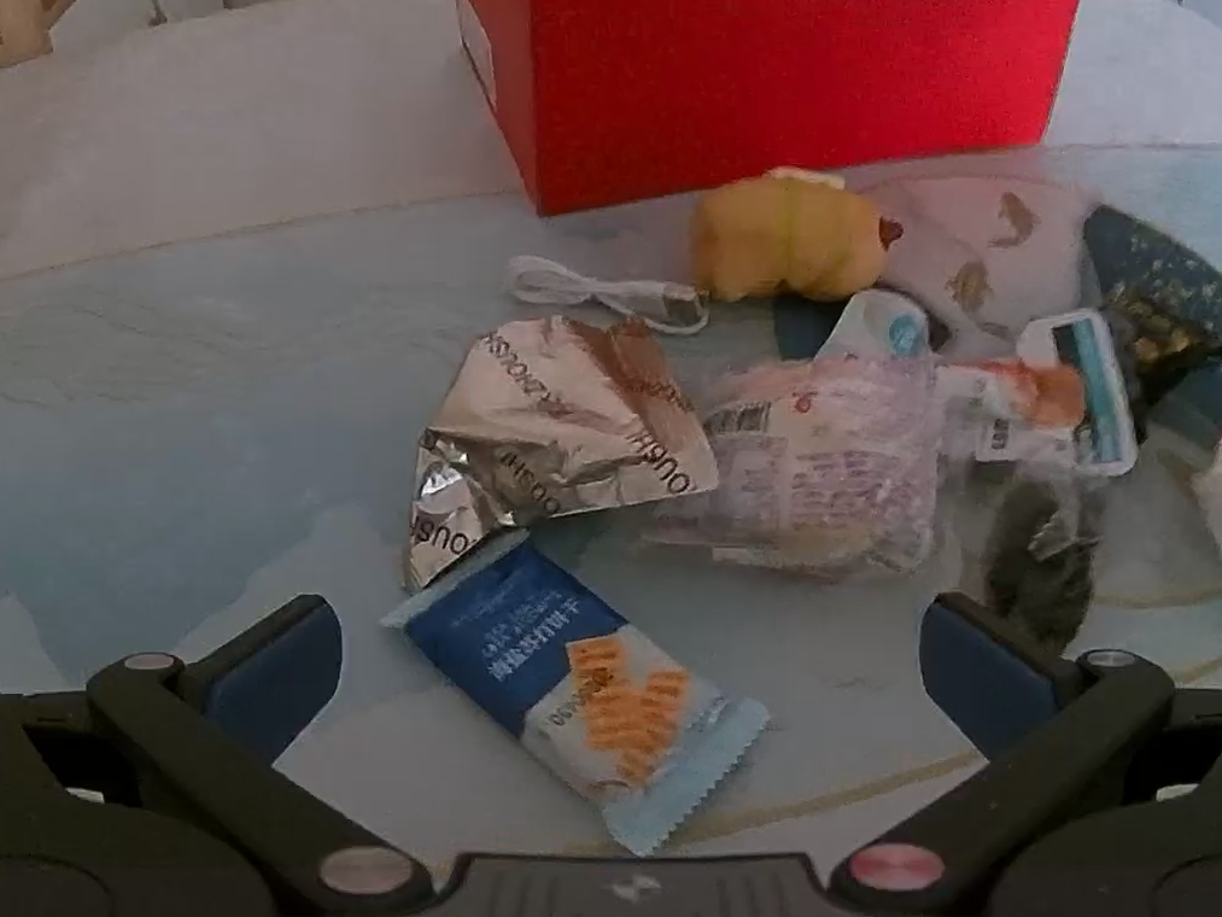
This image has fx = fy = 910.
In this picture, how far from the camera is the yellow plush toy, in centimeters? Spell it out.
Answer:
Thirty-two centimetres.
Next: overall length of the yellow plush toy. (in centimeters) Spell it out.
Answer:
Seven centimetres.
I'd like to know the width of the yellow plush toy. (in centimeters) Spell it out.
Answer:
Five centimetres.
